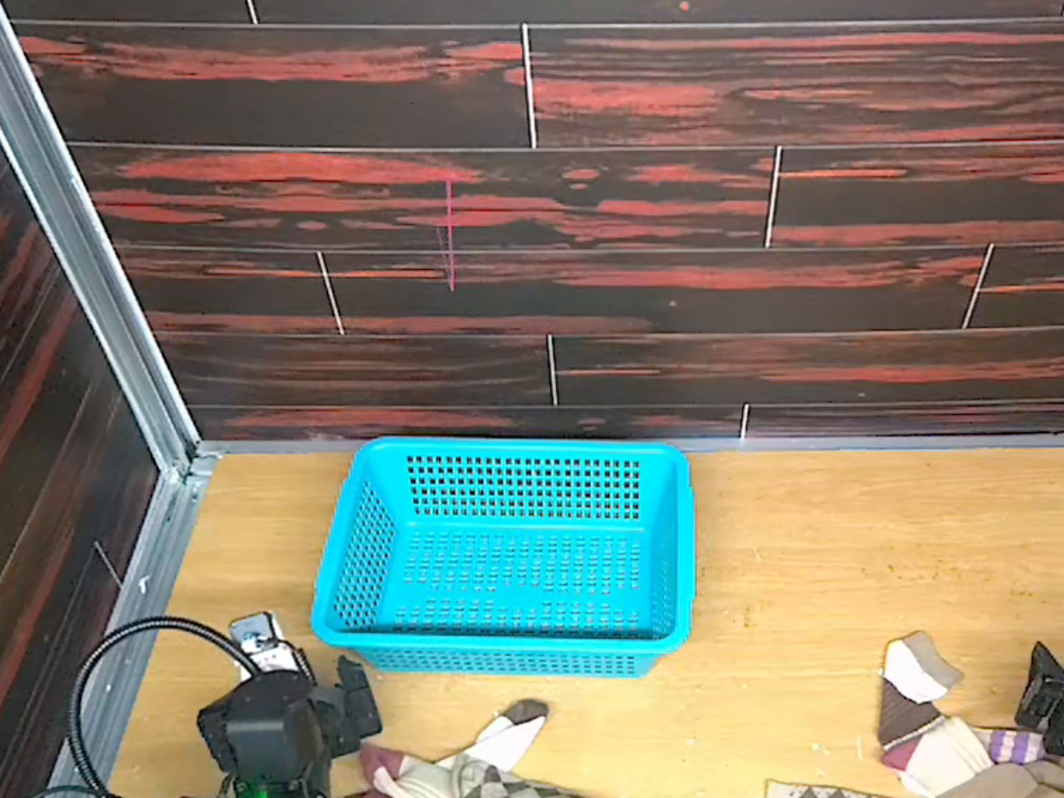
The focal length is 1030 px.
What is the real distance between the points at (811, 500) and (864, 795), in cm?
37.1
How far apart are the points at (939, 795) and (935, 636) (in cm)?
17.8
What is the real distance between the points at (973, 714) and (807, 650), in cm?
17.0
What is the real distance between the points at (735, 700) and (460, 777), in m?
0.29
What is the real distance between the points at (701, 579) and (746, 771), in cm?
23.4
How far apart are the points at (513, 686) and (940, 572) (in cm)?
47.4
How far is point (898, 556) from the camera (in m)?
1.11
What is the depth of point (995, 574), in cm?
110.4
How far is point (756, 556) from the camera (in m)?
1.12
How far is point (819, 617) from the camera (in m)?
1.09
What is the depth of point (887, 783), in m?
0.95
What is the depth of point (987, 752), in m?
0.93
